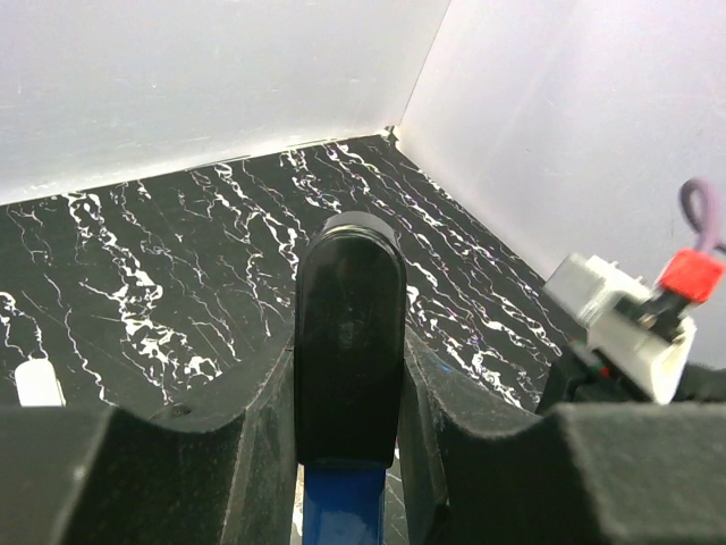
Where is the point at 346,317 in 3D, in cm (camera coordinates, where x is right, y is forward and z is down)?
(-0.2, 10.9, 1.0)

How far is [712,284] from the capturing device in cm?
17.9

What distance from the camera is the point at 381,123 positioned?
3.141 ft

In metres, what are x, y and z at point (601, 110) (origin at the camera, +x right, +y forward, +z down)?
(0.373, 0.665, -0.250)

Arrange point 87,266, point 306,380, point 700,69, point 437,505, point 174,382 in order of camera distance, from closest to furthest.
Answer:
point 437,505 → point 306,380 → point 174,382 → point 87,266 → point 700,69

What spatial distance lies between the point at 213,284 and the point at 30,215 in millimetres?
247

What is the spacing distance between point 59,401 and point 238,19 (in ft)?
1.708

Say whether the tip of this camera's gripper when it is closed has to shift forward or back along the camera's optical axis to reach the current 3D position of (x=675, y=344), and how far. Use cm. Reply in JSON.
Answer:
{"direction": "forward", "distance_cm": 4.9}

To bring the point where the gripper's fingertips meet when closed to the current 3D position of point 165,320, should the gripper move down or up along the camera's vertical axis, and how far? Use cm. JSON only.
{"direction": "down", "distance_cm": 3.4}

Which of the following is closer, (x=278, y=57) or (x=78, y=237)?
(x=78, y=237)

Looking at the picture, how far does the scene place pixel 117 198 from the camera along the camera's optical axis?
0.616 metres

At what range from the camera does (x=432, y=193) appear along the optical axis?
85.9 centimetres

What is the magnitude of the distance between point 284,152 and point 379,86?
24.0cm

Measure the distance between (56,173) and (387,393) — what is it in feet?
2.128

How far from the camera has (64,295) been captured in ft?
1.632

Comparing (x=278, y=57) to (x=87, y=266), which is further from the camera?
(x=278, y=57)

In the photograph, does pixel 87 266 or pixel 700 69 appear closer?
pixel 87 266

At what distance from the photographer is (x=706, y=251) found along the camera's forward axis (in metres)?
0.187

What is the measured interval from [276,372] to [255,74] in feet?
2.247

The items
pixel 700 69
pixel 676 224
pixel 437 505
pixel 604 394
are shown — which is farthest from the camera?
pixel 676 224

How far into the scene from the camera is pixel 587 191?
0.711 metres

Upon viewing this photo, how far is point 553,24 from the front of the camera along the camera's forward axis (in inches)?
27.05

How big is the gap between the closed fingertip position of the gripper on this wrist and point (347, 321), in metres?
0.041

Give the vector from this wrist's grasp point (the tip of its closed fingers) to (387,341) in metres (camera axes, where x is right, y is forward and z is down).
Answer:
(0.010, -0.039, -0.002)

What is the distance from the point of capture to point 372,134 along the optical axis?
944mm

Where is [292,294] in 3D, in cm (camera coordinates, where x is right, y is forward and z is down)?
(-8.3, 59.4, 2.5)

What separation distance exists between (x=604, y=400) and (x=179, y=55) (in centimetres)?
62.5
